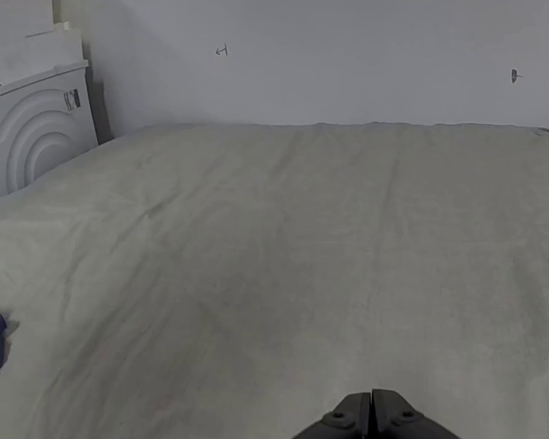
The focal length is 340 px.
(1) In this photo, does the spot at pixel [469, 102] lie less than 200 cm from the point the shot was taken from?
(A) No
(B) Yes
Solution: B
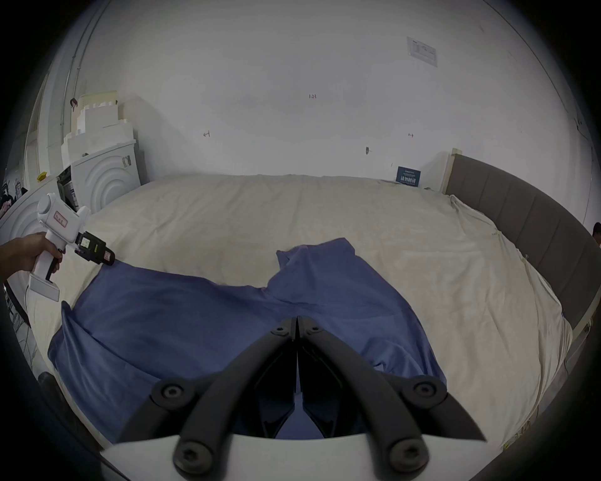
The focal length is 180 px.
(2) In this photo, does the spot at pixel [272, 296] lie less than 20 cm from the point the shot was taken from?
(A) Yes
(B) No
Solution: B
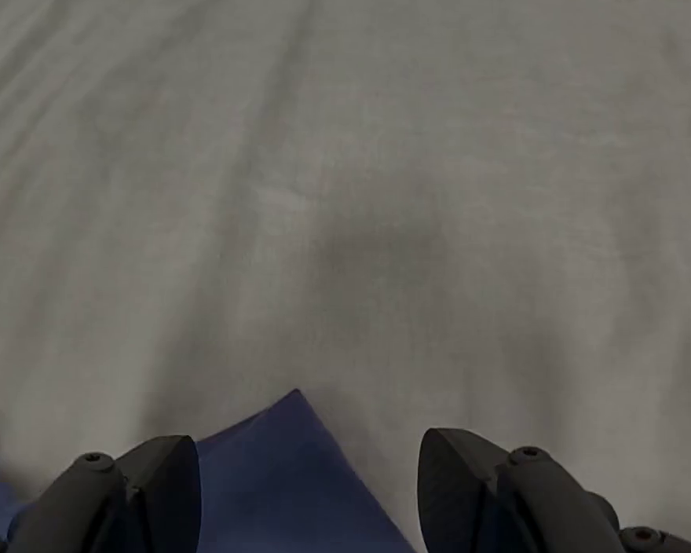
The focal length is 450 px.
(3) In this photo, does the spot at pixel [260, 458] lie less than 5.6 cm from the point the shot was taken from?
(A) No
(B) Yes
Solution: A
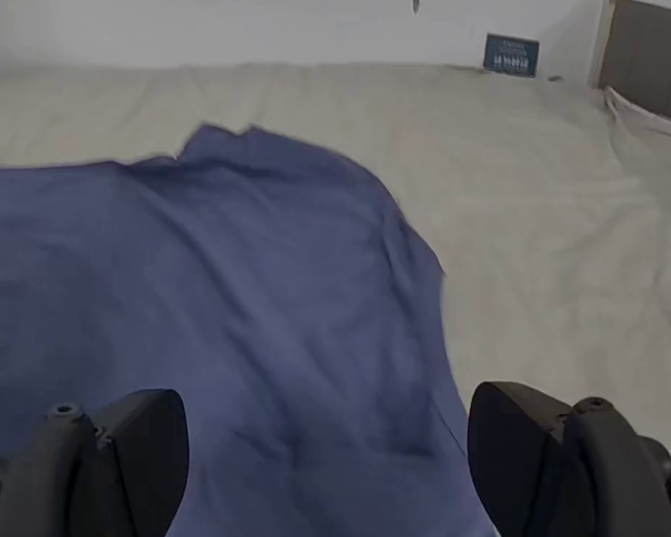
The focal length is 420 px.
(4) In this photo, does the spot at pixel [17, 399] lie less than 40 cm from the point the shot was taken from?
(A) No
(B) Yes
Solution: B
